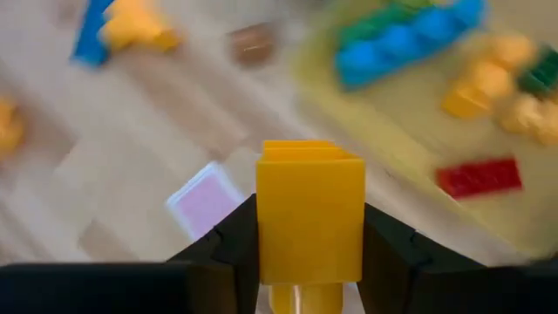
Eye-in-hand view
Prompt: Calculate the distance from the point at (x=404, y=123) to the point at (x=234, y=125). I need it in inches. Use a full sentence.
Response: The segment joining the point at (x=404, y=123) and the point at (x=234, y=125) has a length of 7.0 in.

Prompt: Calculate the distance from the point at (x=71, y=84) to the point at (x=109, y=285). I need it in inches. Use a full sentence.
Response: The segment joining the point at (x=71, y=84) and the point at (x=109, y=285) has a length of 15.1 in.

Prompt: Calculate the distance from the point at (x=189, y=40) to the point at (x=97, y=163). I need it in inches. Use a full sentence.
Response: The segment joining the point at (x=189, y=40) and the point at (x=97, y=163) has a length of 6.9 in.

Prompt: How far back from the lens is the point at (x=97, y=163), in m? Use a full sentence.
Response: The point at (x=97, y=163) has a depth from the camera of 0.323 m.

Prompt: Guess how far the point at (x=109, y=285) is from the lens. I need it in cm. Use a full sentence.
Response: Looking through the camera, the point at (x=109, y=285) is about 3.6 cm away.

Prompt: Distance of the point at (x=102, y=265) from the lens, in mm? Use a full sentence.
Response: The point at (x=102, y=265) has a depth from the camera of 36 mm.

